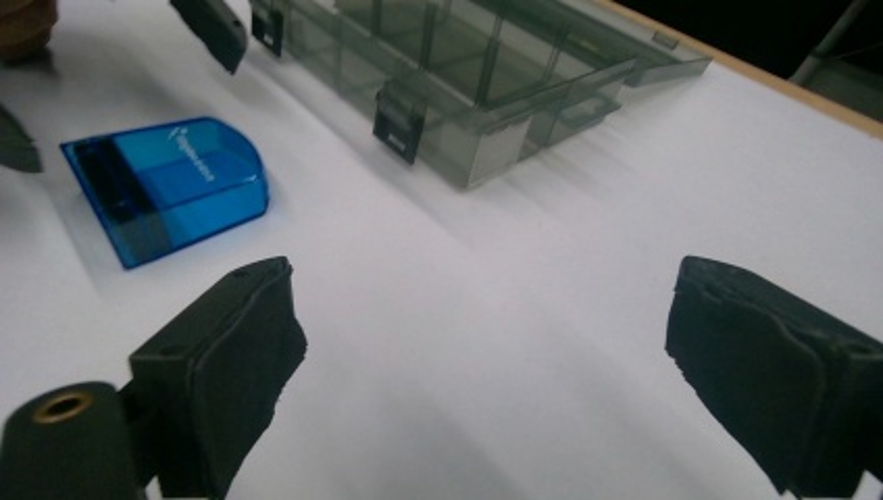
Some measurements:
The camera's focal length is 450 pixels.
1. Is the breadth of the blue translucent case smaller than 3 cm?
no
